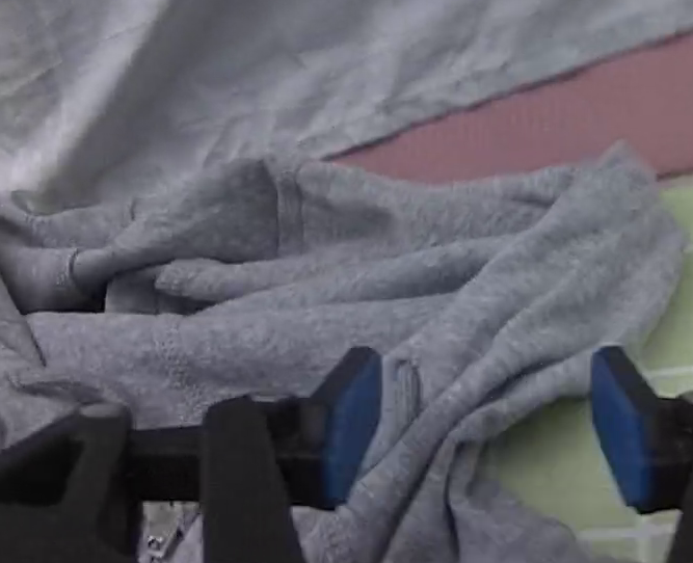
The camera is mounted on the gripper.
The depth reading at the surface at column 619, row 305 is 17.9 centimeters.
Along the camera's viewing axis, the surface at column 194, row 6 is 28.6 centimeters out.
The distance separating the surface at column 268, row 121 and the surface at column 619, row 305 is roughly 17.7 centimeters.
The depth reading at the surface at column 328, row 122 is 30.1 centimeters.
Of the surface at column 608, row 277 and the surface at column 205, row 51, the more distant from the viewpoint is the surface at column 205, row 51.
